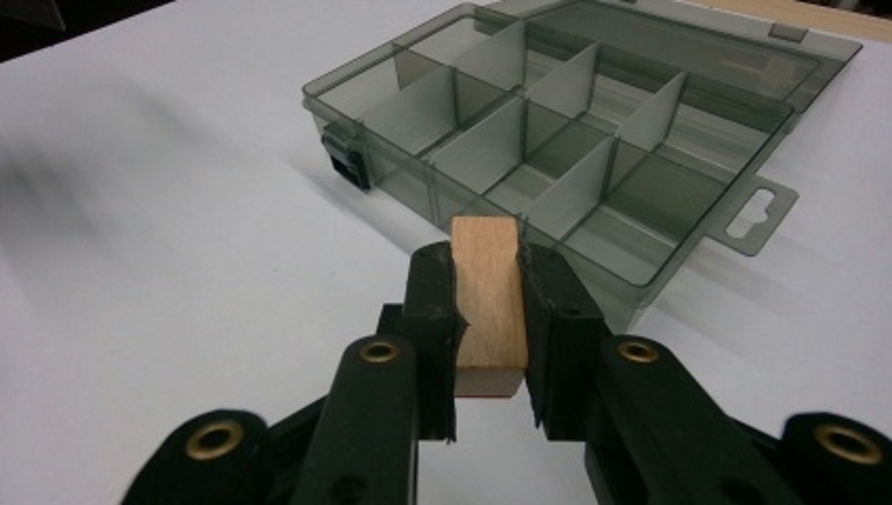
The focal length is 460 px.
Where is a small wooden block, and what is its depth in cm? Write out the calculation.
Pixel: (484, 301)
Endpoints: (486, 216), (492, 395)
Span in the image = √((492 − 486)² + (395 − 216)²) = 179 px
True span ≈ 3.4 cm
Distance from the camera = focal length × true span ÷ span in the image = 460 × 3.4 ÷ 179 = 8.7 cm
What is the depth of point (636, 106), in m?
0.254
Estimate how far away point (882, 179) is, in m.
0.218
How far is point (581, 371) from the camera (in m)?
0.069
